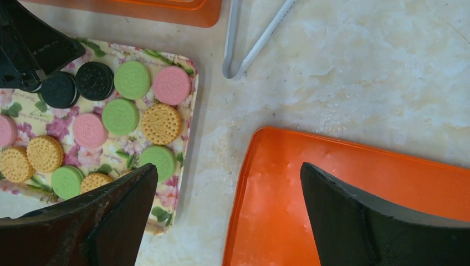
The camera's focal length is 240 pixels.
which direction does the pink cookie @ (172, 82) need to be dragged to reach the tray @ (41, 120), right or left?
left
From the black cookie @ (93, 77) to the tray @ (41, 120): what is the 3D move in camera-relative left/right, up/down and forward/back? (in mm) Positive means left and up and forward.
(88, -49, 31)
Looking at this image, if the gripper moves 60 mm forward, will the fingertips travel beyond the pink cookie @ (172, 82)? Write 1 for yes and 0 for no.
0
